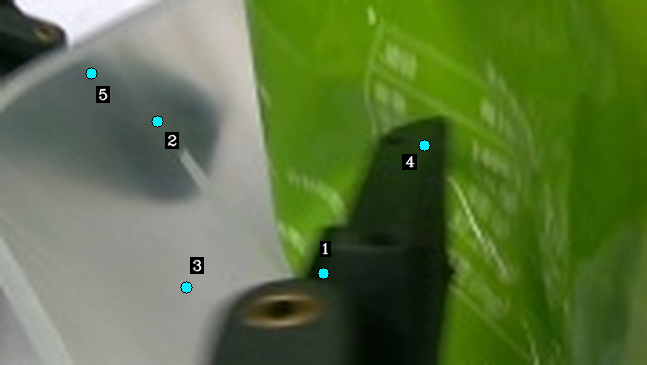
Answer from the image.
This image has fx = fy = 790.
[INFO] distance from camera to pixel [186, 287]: 8.3 in
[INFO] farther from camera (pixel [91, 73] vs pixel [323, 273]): pixel [91, 73]
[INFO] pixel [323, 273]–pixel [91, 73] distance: 4.4 in
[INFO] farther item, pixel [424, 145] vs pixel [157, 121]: pixel [157, 121]
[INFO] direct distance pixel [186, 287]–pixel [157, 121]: 1.8 in
